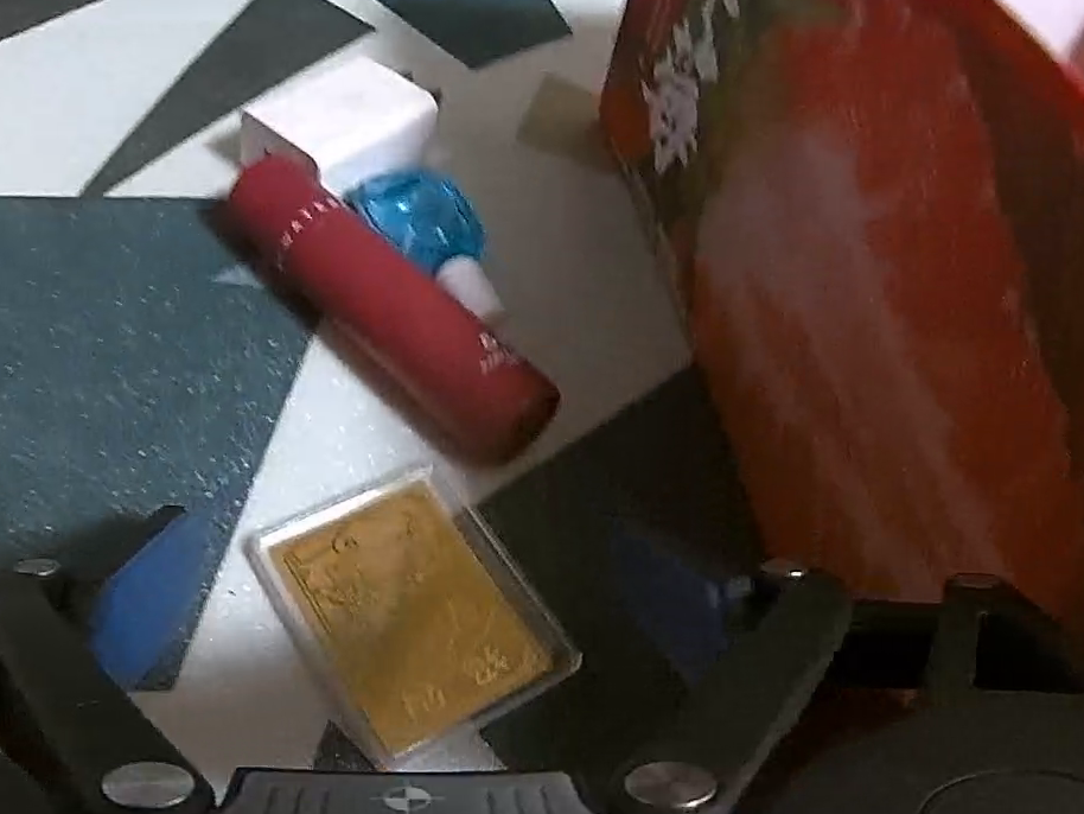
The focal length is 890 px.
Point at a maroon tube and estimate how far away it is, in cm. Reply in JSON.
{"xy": [461, 376], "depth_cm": 19.1}
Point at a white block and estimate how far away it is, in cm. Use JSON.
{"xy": [356, 120], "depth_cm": 24.4}
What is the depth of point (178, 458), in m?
0.190
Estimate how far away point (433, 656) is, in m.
0.165
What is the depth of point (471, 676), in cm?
16.3
